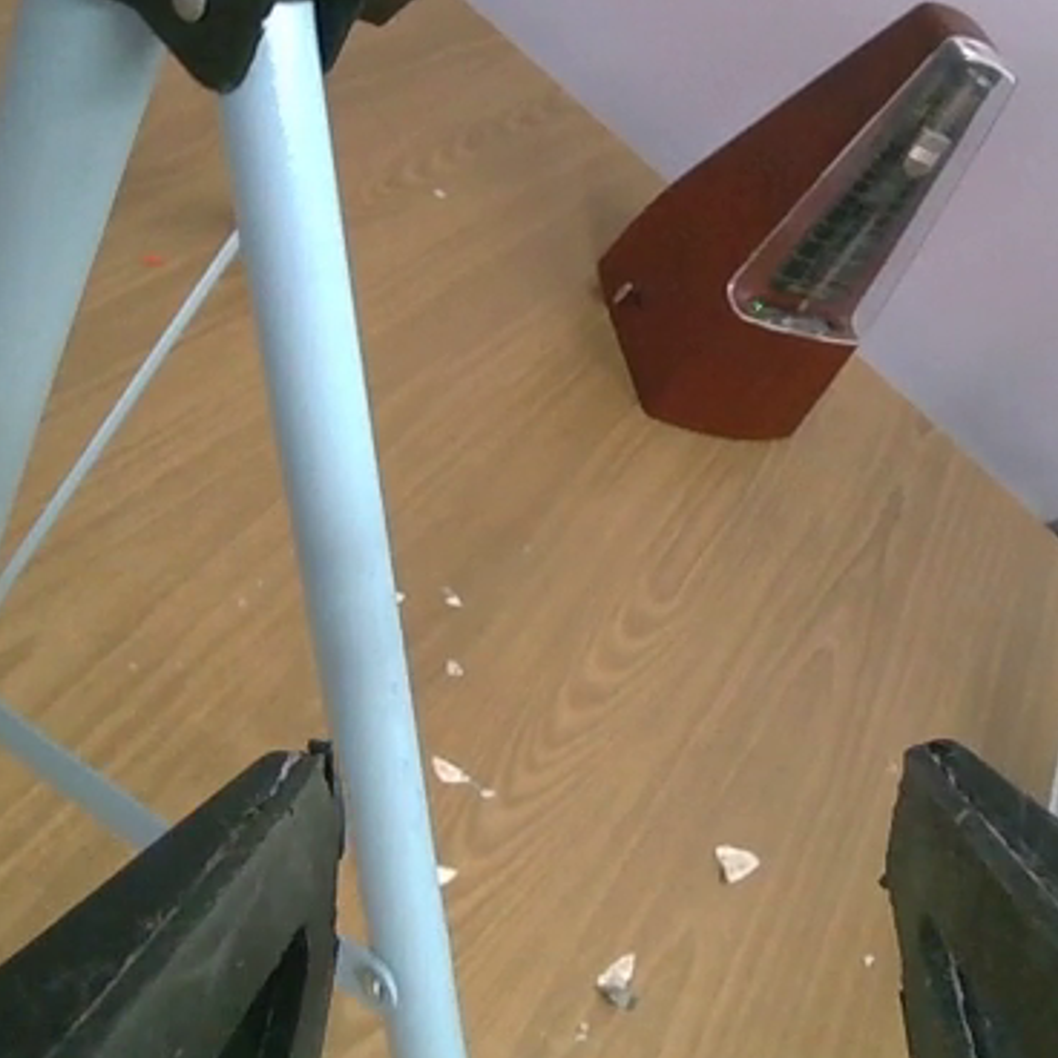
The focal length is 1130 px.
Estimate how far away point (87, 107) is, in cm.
15.6
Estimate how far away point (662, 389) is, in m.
0.509
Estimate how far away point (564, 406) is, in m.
0.487
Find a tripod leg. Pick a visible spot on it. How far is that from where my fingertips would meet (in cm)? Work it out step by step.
Where the fingertips would meet: pixel (614, 816), depth ≈ 9.5 cm
Tripod leg: pixel (346, 573), depth ≈ 15.7 cm
Ahead = object depth − fingertip depth = 15.7 − 9.5 = 6.2 cm
Right of the fingertips ≈ -3.7 cm
Down from the fingertips ≈ -1.2 cm
Distance = √(ahead² + right² + down²) = √(6.2² + (-3.7)² + (-1.2)²) = 7.3 cm
